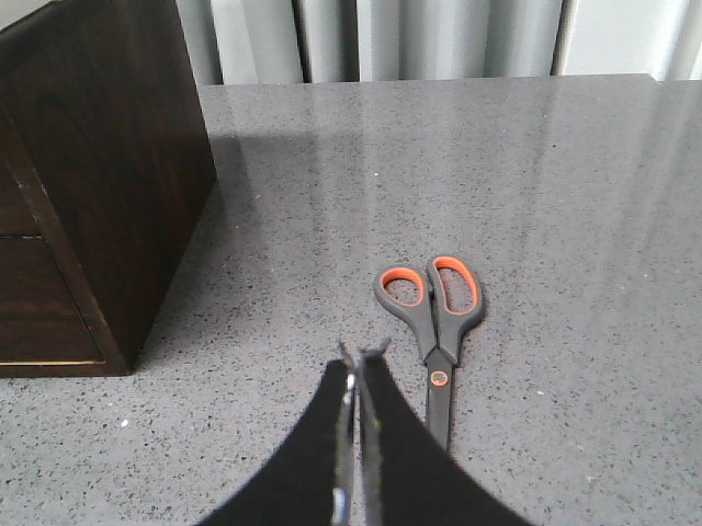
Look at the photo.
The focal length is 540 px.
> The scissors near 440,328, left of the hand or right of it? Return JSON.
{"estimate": "right"}
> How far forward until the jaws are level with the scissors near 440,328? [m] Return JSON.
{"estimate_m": 0.216}
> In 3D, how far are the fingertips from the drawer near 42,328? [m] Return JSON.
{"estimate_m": 0.274}
